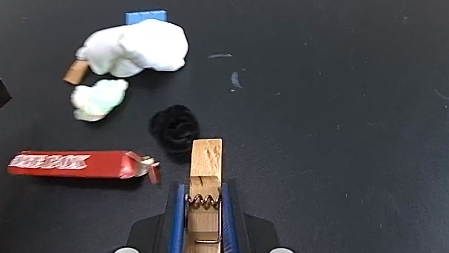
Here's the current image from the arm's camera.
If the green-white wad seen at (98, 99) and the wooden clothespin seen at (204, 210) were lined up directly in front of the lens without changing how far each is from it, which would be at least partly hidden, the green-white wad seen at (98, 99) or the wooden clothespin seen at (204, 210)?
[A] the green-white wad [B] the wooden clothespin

A

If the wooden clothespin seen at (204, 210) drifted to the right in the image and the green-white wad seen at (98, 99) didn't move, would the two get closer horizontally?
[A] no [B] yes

A

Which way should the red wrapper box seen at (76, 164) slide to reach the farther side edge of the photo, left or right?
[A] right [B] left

A

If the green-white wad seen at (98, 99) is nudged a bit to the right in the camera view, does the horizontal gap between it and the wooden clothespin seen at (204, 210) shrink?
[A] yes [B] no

A

